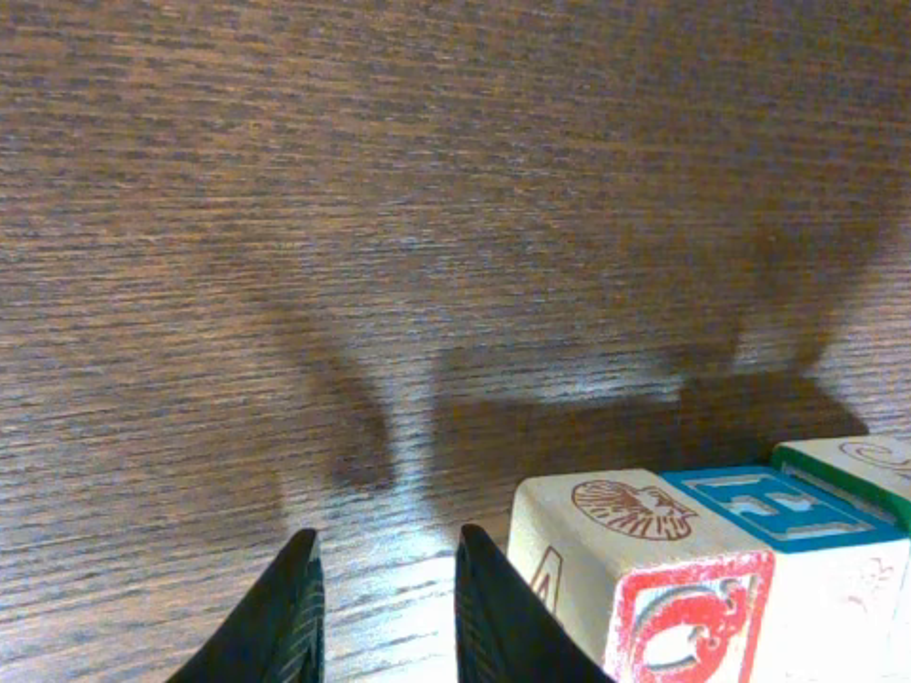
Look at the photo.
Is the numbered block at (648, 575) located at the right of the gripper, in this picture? Yes.
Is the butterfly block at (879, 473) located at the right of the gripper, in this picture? Yes.
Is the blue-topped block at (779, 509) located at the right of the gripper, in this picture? Yes.
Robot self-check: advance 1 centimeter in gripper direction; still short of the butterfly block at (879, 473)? Yes.
